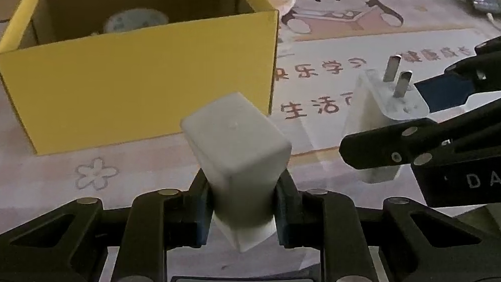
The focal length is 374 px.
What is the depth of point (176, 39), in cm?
29.7
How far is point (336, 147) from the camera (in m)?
0.355
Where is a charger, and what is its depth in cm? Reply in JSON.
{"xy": [384, 109], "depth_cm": 16.7}
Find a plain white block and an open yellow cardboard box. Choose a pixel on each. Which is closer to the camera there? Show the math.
Plain white block: at (239, 149), depth ≈ 12.4 cm
Open yellow cardboard box: at (145, 70), depth ≈ 30.5 cm
Compare the depths: 12.4 < 30.5
Closer: plain white block
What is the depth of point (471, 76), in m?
0.175
